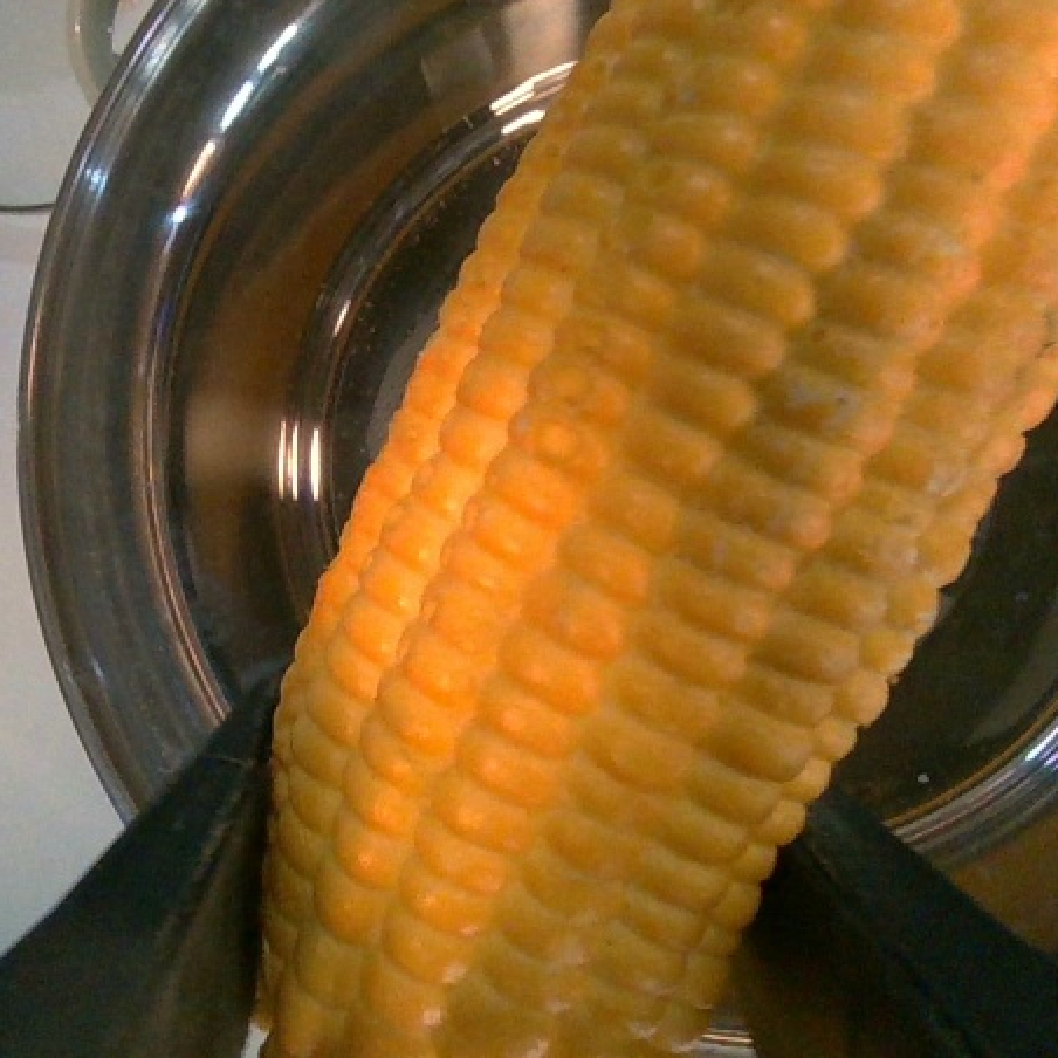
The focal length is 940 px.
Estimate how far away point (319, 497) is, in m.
0.247
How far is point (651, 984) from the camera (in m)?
0.072
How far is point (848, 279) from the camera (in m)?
0.064
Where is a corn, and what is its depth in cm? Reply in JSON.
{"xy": [808, 244], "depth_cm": 6.5}
